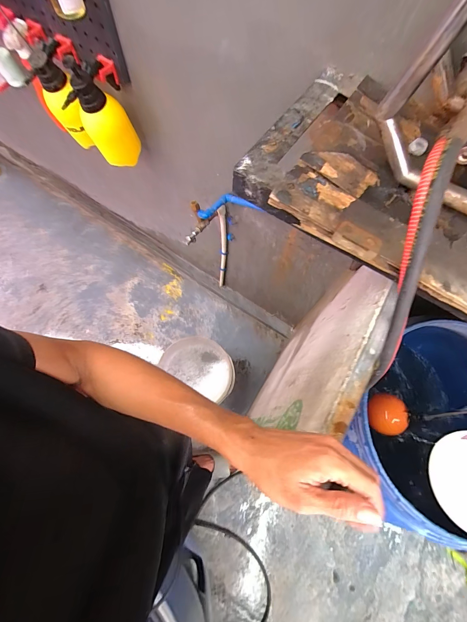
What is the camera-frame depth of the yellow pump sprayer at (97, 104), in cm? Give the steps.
Edge pixels: (71, 56), (112, 165)
True size parallel to the image plane: about 33.9 cm
Size in the image = sqrt((112 - 71)^2 + (165 - 56)^2) = 116 px
Focal length: about 290 px
Depth = focal length * true size / size in the image = 290 * 33.9 / 116 = 84.8 cm
